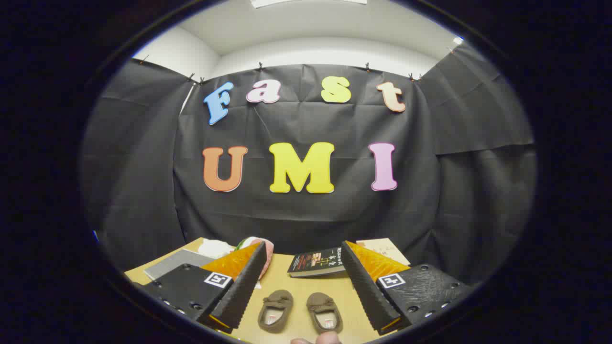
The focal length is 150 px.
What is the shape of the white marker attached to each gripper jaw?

Square

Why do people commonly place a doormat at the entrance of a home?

A doormat allows people to wipe dirt and moisture from their footwear before entering.

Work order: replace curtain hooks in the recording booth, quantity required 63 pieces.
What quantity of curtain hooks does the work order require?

63 pieces

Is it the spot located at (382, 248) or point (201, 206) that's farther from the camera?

point (201, 206)

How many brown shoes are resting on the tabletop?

There are two brown shoes on the tabletop.

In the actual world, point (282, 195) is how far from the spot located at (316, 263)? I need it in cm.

44.6

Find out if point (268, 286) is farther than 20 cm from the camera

yes

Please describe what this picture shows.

A wide-angle view shows a pair of black and orange gripper jaws over a wooden table with small brown shoes and a dark book, in front of a black curtain bearing colourful letters that spell "Fast UMI".

